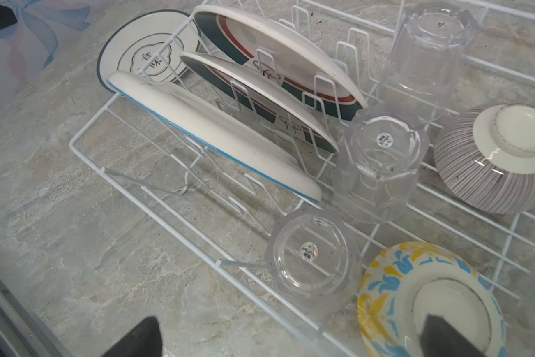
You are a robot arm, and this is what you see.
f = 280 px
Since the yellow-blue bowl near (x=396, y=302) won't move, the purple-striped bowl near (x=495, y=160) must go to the left in the image to meet it.
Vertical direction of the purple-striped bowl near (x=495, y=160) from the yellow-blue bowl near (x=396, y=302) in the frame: up
